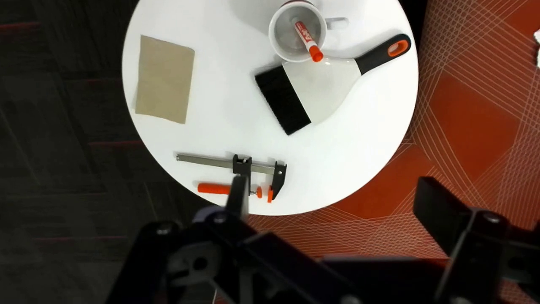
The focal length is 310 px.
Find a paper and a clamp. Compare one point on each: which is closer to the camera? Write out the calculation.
Paper: pixel (164, 80), depth: about 62.3 cm
Clamp: pixel (241, 165), depth: about 69.6 cm
Comparison: 62.3 < 69.6
Closer: paper
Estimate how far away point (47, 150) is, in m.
1.505
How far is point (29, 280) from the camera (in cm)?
200.6
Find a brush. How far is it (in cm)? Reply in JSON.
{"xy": [323, 89], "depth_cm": 60.5}
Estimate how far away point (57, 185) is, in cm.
160.9
